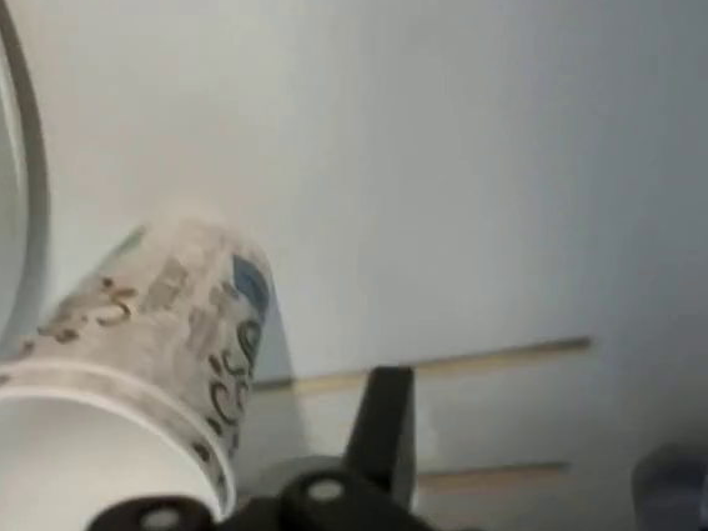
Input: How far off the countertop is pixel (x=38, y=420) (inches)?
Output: Its height is 4.1 in.
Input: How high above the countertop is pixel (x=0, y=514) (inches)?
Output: Its height is 4.5 in.
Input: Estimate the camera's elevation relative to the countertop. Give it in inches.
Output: It's 12.1 in up.
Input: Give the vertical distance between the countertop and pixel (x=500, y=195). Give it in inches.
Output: It's 0.0 in up.
